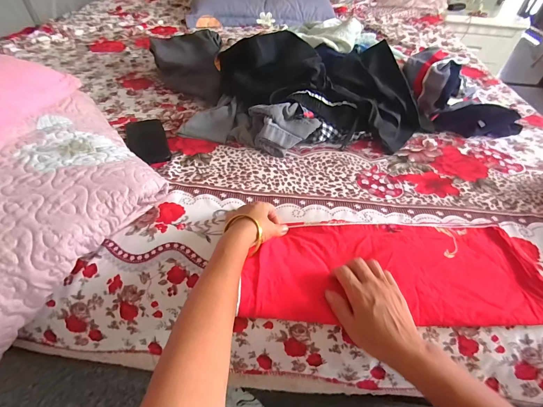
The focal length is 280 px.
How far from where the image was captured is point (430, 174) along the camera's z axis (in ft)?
1.893

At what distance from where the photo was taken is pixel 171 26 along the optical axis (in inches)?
44.32

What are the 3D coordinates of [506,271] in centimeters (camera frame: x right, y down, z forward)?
(33.9, 9.9, 39.9)

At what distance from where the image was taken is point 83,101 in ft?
2.022

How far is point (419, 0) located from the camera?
1.413 m

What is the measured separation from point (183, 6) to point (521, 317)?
1.582 meters

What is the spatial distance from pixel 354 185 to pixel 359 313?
28.1cm

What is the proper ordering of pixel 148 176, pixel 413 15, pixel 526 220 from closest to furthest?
pixel 148 176 → pixel 526 220 → pixel 413 15

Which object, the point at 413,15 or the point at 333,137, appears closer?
the point at 333,137

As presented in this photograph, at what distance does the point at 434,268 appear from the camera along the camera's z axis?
1.302ft

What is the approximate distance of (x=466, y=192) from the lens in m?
0.536

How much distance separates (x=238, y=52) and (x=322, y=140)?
28.7cm

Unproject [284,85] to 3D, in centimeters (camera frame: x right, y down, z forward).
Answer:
(2.9, -26.4, 61.9)

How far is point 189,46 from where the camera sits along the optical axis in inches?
29.81

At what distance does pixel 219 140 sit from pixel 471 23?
157.1cm

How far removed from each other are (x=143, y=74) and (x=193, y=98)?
0.700 ft

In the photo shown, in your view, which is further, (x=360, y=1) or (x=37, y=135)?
(x=360, y=1)

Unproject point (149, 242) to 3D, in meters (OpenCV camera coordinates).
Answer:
(-0.182, 0.058, 0.412)

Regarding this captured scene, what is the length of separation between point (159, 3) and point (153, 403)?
5.267ft

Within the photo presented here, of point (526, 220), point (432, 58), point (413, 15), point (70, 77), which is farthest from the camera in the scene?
point (413, 15)

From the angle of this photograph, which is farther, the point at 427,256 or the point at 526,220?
the point at 526,220

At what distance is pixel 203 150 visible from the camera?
58.4 cm

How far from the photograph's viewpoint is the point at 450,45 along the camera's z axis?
1.159m
